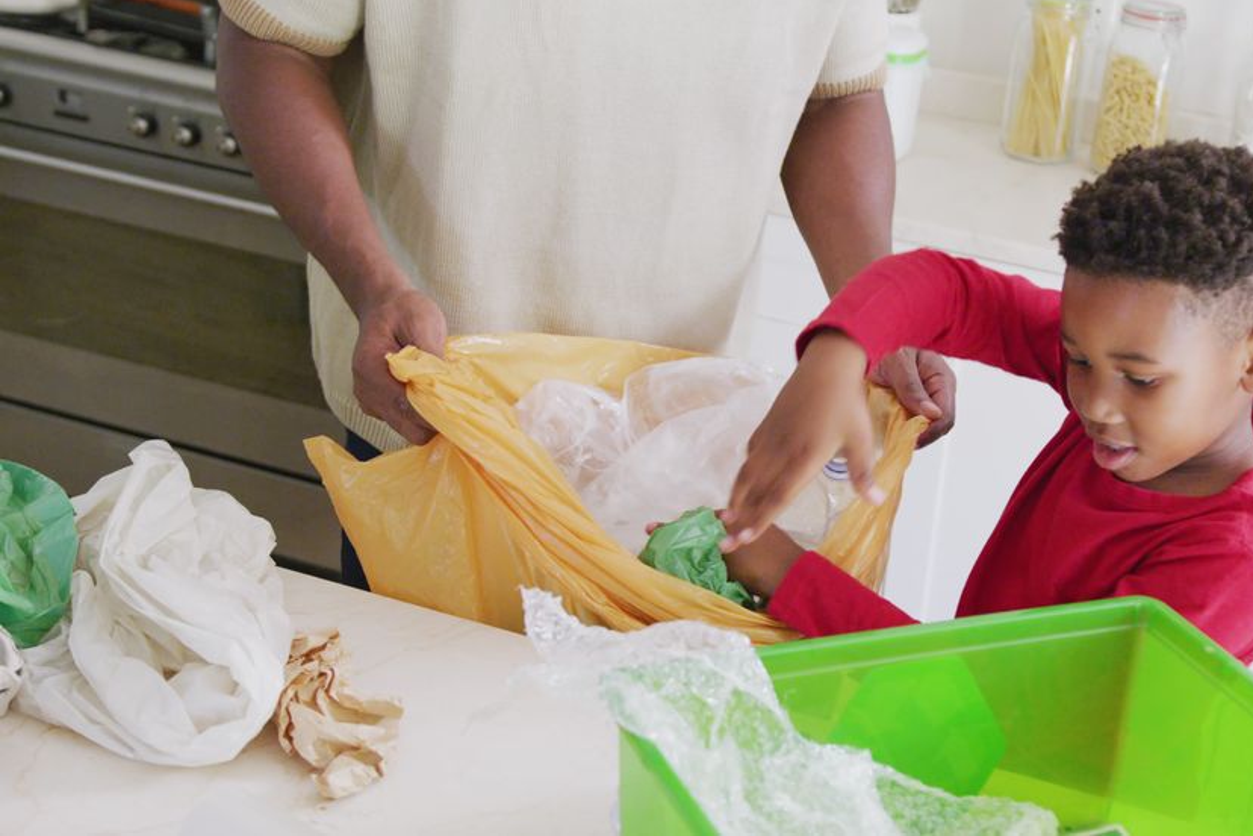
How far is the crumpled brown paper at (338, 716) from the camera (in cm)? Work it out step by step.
Edge pixels: (287, 662), (384, 776)
Real size ≈ 8.3 cm
Apparent size = √((384 - 287)² + (776 - 662)²) = 150 px
Focal length ≈ 1600 px
Distance = focal length × real size / apparent size = 1600 × 8.3 / 150 = 88.5 cm
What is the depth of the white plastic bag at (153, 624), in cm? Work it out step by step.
Edge pixels: (172, 448), (77, 735)
Real size ≈ 17.2 cm
Apparent size = √((172 - 77)² + (735 - 448)²) = 302 px
Distance = focal length × real size / apparent size = 1600 × 17.2 / 302 = 91.1 cm
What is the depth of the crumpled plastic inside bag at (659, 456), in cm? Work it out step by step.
Edge pixels: (516, 404), (843, 497)
Real size ≈ 25.3 cm
Apparent size = √((843 - 516)² + (497 - 404)²) = 340 px
Distance = focal length × real size / apparent size = 1600 × 25.3 / 340 = 119.1 cm
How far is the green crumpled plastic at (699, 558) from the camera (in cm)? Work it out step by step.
Edge pixels: (639, 553), (760, 605)
Real size ≈ 8.6 cm
Apparent size = √((760 - 639)² + (605 - 553)²) = 132 px
Distance = focal length × real size / apparent size = 1600 × 8.6 / 132 = 104.2 cm
